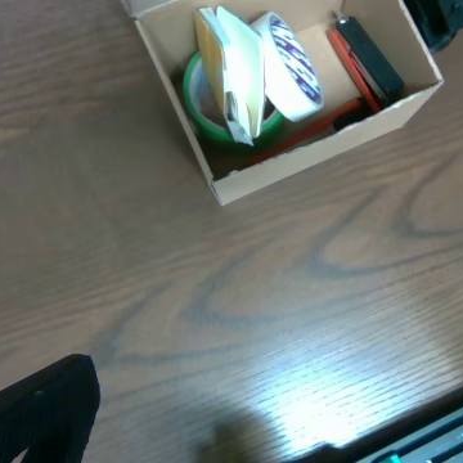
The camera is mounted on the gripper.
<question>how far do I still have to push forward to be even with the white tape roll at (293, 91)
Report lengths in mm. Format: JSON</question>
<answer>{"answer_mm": 273}</answer>
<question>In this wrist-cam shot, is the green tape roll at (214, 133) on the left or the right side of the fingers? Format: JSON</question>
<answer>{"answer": "left"}</answer>
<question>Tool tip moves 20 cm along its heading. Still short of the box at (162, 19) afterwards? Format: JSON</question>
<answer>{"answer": true}</answer>
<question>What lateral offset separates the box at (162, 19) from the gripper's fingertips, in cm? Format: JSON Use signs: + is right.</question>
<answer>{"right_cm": -9.5}</answer>
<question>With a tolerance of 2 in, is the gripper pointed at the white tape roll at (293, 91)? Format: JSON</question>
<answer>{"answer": true}</answer>
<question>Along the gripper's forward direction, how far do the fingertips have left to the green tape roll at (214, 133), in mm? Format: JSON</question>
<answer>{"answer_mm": 283}</answer>
